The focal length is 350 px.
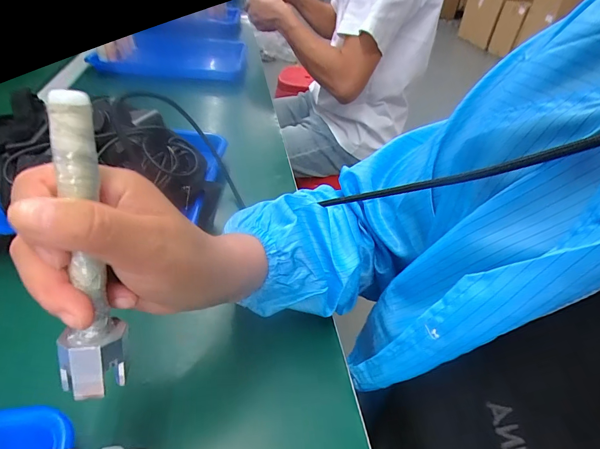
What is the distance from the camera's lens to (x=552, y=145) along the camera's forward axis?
17.9 centimetres

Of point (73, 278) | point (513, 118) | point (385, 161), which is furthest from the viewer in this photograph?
point (385, 161)

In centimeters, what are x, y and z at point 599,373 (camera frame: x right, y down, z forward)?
(12.1, 6.0, 14.3)

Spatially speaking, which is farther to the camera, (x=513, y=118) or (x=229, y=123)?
(x=229, y=123)

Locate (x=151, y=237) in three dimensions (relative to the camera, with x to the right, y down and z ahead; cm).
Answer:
(-7.4, 0.7, 17.6)

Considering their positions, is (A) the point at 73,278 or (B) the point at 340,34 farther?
(B) the point at 340,34

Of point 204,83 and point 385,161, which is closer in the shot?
point 385,161

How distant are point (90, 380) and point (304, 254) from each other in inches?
6.12

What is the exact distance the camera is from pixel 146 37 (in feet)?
2.365

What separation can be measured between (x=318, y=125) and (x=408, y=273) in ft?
2.630

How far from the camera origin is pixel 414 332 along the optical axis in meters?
0.203

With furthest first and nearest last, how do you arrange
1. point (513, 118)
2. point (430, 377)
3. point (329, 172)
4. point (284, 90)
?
point (284, 90)
point (329, 172)
point (430, 377)
point (513, 118)

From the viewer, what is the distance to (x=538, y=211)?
0.182 m

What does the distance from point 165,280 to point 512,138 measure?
201 millimetres

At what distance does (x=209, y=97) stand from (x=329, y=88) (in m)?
0.273

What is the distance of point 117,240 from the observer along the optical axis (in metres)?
0.160

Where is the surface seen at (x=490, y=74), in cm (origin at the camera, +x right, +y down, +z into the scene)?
(12.6, -10.0, 23.4)

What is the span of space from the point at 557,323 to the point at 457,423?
0.080 metres

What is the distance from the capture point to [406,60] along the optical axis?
830 millimetres

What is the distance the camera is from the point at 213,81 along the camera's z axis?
775 millimetres

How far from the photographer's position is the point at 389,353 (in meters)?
0.224

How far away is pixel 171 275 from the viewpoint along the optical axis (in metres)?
0.187

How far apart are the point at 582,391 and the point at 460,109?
0.586 ft
